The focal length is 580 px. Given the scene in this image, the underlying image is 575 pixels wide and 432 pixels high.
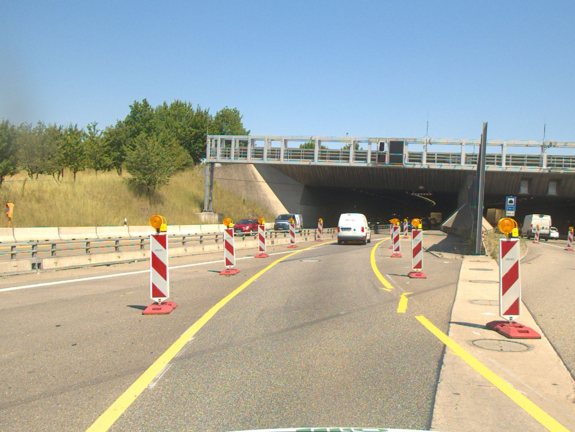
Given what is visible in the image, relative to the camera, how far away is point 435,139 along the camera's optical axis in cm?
5560

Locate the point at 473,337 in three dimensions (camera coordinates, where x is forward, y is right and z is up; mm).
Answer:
(7562, 2455, -1527)

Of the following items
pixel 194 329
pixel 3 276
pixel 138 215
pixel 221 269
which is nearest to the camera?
pixel 194 329

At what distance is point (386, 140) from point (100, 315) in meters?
50.0

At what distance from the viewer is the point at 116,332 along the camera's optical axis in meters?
7.84

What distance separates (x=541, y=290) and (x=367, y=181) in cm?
6674

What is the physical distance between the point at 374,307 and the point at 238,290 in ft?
11.2

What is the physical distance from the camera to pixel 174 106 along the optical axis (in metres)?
76.1

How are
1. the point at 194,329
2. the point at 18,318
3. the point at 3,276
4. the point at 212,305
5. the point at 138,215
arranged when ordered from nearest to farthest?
the point at 194,329 → the point at 18,318 → the point at 212,305 → the point at 3,276 → the point at 138,215

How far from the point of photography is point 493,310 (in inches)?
388

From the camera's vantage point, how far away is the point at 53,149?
50.3 m

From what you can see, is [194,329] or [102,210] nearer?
[194,329]

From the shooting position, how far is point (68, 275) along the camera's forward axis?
615 inches

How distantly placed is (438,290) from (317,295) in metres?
2.92

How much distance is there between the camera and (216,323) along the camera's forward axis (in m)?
8.49

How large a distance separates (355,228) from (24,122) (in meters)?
25.6

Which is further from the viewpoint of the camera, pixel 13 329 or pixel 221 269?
pixel 221 269

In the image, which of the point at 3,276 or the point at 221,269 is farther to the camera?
the point at 221,269

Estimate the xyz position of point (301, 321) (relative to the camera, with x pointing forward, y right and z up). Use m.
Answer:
(8.66, 0.21, -1.50)

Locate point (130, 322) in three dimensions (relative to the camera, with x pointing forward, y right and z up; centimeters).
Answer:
(863, -230, -148)

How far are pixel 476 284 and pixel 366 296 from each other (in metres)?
3.75

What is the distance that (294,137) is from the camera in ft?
195

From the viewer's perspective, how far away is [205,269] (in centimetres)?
1777
